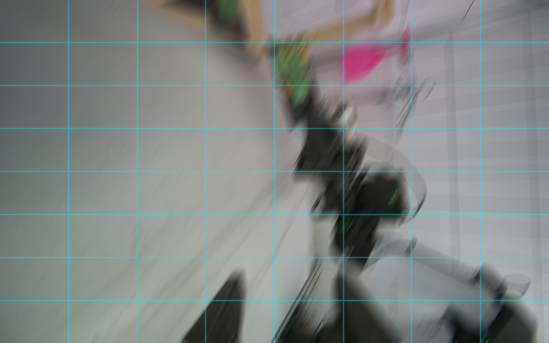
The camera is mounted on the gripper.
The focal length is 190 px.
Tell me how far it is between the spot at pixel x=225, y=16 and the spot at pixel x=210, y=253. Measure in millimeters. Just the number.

292

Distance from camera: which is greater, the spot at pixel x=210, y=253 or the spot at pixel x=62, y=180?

spot at pixel x=210, y=253

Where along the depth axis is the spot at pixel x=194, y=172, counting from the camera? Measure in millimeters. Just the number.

232

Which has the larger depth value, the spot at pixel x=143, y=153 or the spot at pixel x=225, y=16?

spot at pixel x=225, y=16

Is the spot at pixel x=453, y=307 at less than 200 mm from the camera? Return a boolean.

false

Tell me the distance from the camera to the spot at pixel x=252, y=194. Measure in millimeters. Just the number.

350

